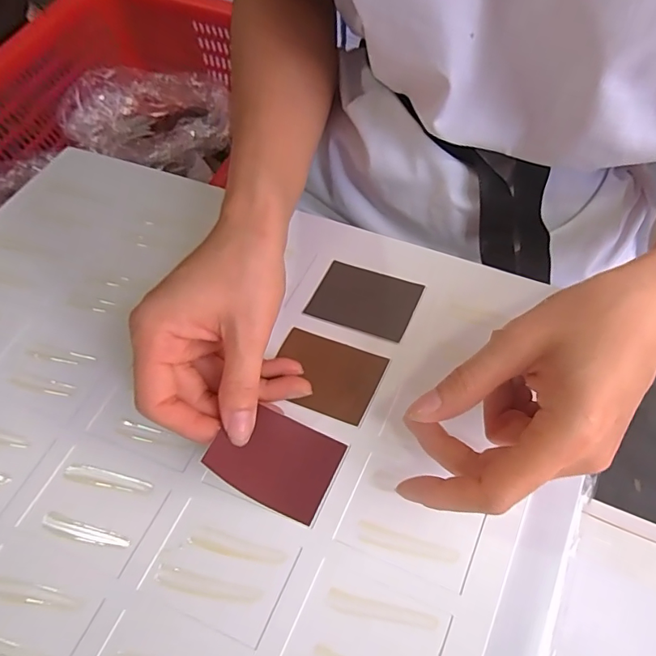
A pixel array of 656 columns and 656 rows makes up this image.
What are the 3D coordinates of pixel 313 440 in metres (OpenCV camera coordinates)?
(-0.007, 0.064, 0.259)

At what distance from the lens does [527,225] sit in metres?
0.317

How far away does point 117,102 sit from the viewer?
0.699 meters

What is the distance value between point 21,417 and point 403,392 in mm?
230

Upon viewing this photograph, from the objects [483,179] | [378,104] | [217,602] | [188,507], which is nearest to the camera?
[217,602]

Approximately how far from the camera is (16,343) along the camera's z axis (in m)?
0.338

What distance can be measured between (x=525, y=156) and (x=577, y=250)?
0.266 ft

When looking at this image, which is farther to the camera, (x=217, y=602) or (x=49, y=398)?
(x=49, y=398)

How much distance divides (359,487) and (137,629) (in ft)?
0.421

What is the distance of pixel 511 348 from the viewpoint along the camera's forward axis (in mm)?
192

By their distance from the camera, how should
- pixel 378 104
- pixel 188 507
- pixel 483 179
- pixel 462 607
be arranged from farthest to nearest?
1. pixel 378 104
2. pixel 483 179
3. pixel 188 507
4. pixel 462 607

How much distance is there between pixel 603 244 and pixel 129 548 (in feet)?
1.189

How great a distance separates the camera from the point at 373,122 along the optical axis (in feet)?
1.116

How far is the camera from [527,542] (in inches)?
8.54

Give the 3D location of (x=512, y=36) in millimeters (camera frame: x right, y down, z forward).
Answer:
(91, -140, 234)

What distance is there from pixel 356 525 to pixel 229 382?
3.93 inches

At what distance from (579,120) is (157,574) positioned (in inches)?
12.54

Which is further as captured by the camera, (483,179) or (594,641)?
(483,179)

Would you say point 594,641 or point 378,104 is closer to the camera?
point 594,641

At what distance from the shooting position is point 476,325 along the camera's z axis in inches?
11.33

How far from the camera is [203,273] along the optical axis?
247 millimetres

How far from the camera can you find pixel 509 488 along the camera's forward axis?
16.7 centimetres

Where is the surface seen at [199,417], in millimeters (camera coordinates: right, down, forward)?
(-64, 48, 252)
